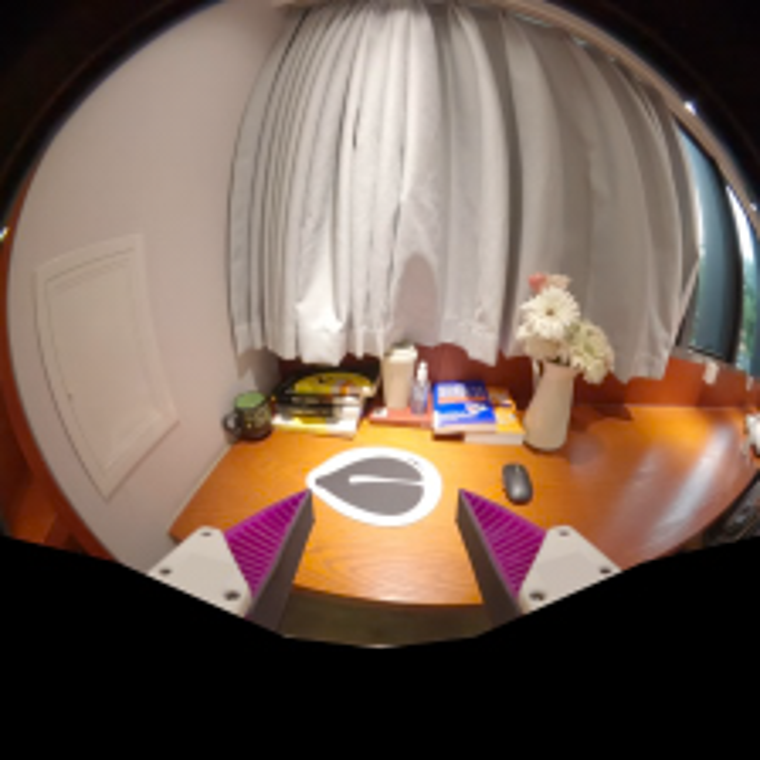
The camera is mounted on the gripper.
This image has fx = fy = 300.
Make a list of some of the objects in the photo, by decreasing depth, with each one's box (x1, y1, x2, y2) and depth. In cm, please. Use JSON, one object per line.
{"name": "blue book", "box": [434, 380, 495, 434], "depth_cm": 71.4}
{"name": "clear plastic bottle", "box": [411, 363, 431, 414], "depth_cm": 70.8}
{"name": "beige cup", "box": [383, 346, 417, 411], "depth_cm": 69.4}
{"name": "dark green mug", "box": [224, 390, 271, 441], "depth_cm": 64.0}
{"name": "white flower vase", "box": [522, 363, 577, 451], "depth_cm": 59.9}
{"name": "white and gray mat", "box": [305, 448, 441, 526], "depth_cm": 55.2}
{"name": "white flower", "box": [516, 326, 563, 360], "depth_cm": 53.5}
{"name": "black computer mouse", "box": [502, 461, 533, 506], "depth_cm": 50.6}
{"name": "white flower", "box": [519, 285, 580, 343], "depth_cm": 49.1}
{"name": "white flower", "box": [563, 319, 614, 383], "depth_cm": 48.0}

